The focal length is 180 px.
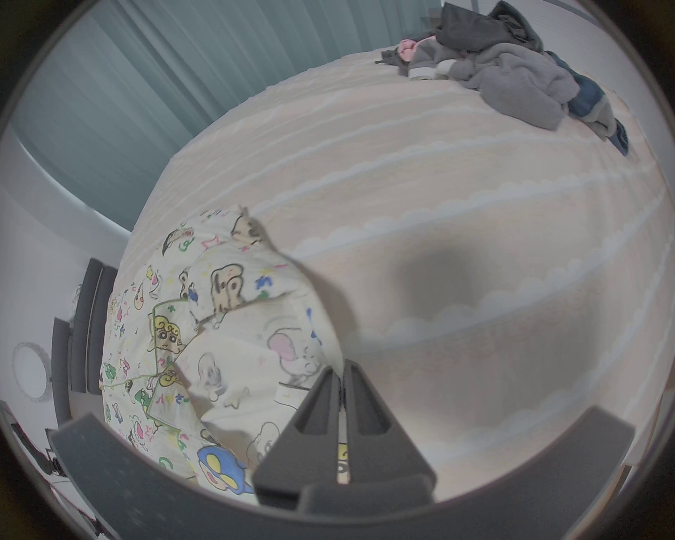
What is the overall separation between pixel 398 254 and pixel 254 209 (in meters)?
0.165

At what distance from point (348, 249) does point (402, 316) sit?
0.060m

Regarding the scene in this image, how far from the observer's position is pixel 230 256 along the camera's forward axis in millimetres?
120

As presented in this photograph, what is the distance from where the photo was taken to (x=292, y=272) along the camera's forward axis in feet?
0.354

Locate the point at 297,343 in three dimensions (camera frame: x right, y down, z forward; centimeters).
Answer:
(-2.3, 4.3, 10.2)

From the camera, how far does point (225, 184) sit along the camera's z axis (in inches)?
9.83

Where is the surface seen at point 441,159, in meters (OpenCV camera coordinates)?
(0.098, -0.103, 0.140)

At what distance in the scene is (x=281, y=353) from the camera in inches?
4.09

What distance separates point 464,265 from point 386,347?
7.2 centimetres

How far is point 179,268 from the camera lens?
139 mm

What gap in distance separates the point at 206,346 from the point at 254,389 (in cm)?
5.9

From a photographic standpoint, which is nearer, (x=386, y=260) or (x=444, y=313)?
(x=444, y=313)

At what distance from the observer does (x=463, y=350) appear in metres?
0.086

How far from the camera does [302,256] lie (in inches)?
5.66

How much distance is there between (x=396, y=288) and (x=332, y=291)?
43mm

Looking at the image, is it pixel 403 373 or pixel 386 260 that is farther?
pixel 386 260

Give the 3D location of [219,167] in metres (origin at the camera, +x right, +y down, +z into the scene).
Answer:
(-0.235, -0.204, 0.295)

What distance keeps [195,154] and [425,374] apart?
800mm

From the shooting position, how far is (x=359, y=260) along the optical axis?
12.8cm

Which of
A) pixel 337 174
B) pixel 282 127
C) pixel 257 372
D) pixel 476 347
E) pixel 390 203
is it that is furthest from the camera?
pixel 282 127

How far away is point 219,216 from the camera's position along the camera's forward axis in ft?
0.514

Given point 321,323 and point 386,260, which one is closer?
point 321,323

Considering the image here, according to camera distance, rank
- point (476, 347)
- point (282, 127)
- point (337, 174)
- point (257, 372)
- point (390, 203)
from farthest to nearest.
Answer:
point (282, 127) > point (337, 174) > point (390, 203) > point (257, 372) > point (476, 347)
